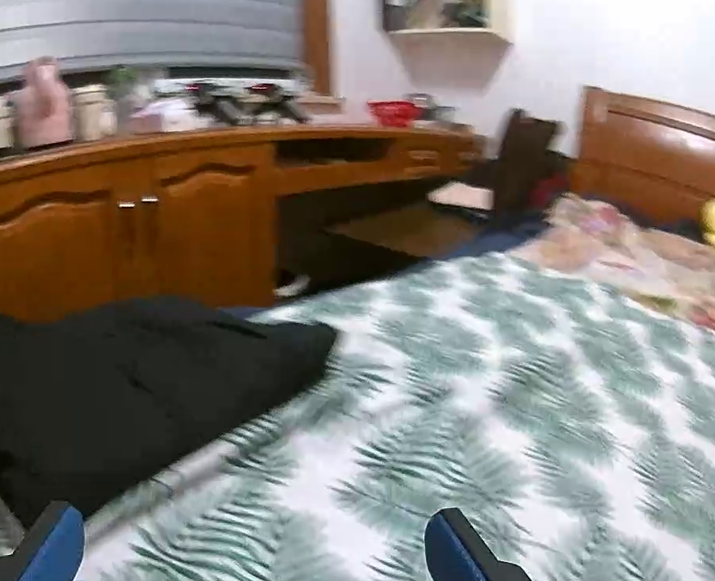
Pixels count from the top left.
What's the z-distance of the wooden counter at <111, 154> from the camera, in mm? 867 mm
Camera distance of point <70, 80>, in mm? 1151 mm
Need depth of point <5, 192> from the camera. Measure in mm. 710 mm
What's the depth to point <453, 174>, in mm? 1912 mm
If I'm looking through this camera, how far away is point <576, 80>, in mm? 1755 mm
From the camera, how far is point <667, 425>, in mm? 480 mm
